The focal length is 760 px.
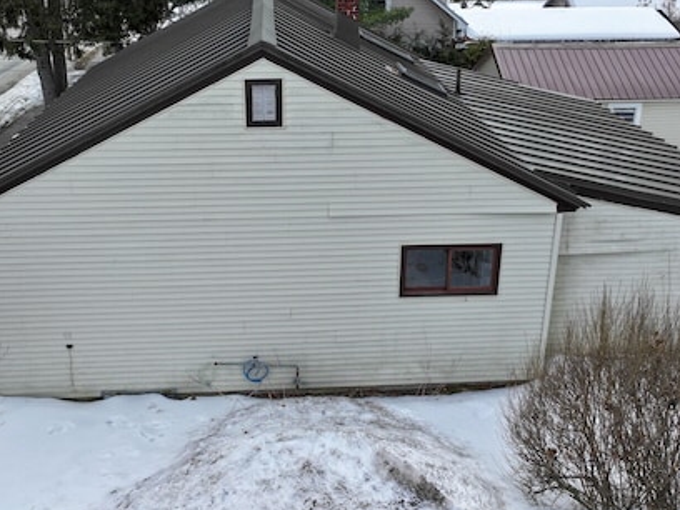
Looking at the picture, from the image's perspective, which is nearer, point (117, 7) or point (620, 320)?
point (620, 320)

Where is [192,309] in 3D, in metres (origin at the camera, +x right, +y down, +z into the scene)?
(-2.16, 0.79, 11.08)

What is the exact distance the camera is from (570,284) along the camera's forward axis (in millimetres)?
12027

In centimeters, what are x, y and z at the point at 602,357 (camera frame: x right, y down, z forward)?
(278, 108, 816)

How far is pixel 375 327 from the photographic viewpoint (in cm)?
1148

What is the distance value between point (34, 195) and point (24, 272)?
3.83ft

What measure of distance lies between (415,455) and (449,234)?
10.8 feet

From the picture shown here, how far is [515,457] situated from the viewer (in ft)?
31.6

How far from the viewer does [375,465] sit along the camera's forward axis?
8.90 metres

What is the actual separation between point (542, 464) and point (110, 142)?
665cm

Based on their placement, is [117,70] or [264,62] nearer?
[264,62]

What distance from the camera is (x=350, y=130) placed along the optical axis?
10213 mm

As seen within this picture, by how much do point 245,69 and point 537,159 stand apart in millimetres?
4945

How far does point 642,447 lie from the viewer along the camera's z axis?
311 inches

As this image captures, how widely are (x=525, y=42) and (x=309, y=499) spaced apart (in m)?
20.4

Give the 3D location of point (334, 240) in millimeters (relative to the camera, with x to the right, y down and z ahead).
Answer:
(-86, -210, 10900)

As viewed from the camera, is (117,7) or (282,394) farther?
(117,7)

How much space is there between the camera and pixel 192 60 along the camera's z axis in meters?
11.4

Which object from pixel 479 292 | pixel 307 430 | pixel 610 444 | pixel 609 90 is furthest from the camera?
pixel 609 90

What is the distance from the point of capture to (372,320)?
1144cm

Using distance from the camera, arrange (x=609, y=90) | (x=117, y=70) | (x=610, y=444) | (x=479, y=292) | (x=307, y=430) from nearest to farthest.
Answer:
(x=610, y=444), (x=307, y=430), (x=479, y=292), (x=117, y=70), (x=609, y=90)

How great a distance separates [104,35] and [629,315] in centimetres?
2040

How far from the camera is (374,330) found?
11.5 metres
